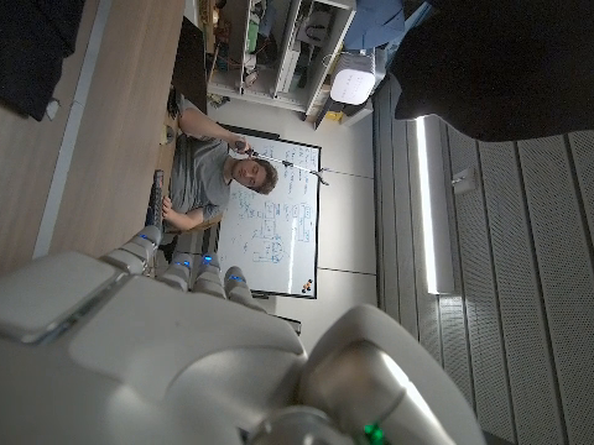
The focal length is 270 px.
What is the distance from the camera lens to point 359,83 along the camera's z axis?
192.1cm

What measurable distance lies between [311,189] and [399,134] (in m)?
0.861

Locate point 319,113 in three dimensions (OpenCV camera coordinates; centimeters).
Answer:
(18.2, -86.5, 239.9)

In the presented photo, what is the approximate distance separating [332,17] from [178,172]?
4.222ft

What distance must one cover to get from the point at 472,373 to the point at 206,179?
162.8 centimetres

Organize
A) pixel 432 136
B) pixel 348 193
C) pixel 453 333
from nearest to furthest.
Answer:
pixel 453 333, pixel 432 136, pixel 348 193

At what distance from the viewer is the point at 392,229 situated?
7.392 ft

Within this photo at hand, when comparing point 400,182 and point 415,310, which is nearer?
point 415,310

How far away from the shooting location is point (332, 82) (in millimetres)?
1976

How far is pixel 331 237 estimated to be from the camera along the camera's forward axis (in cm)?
231.3

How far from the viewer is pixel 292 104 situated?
233.3cm

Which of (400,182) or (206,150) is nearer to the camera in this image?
(206,150)

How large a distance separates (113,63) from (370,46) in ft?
5.960

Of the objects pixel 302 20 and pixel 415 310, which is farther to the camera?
pixel 415 310

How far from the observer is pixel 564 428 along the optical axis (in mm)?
1118

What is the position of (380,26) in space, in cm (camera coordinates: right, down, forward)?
(46.4, -103.2, 164.8)

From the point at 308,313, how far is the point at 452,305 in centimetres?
93.4

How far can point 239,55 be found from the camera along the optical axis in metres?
2.111

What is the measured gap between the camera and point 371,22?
1.620 metres

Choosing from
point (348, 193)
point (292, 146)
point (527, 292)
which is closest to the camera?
point (527, 292)

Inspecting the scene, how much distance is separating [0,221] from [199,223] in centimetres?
131.5

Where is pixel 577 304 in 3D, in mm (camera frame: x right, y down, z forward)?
(1040, 287, 1143)

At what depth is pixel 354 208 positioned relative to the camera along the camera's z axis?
245.1cm
